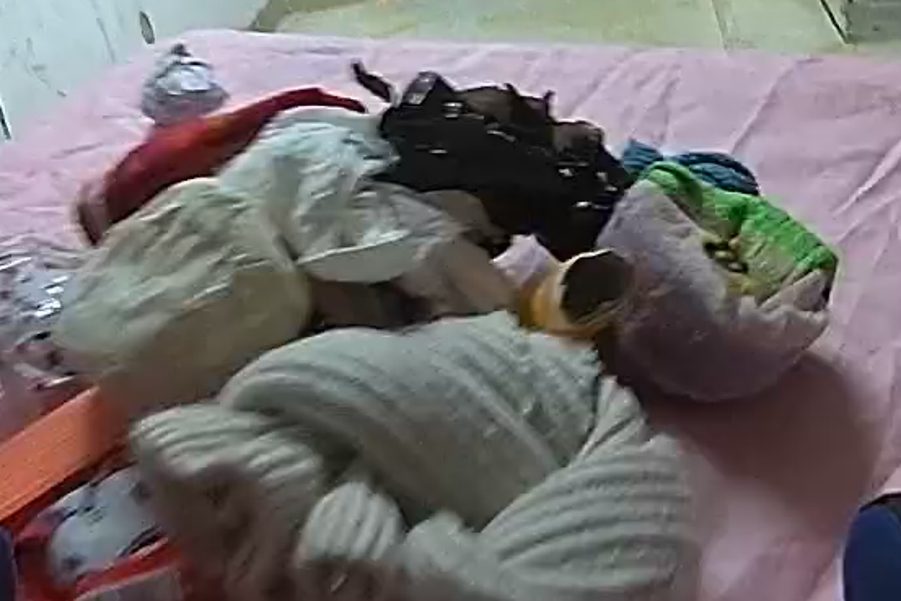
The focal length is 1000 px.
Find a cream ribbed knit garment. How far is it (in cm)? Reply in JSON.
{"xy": [447, 510], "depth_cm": 16.7}
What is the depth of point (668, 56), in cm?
37.0
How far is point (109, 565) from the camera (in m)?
0.172
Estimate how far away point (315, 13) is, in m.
2.789
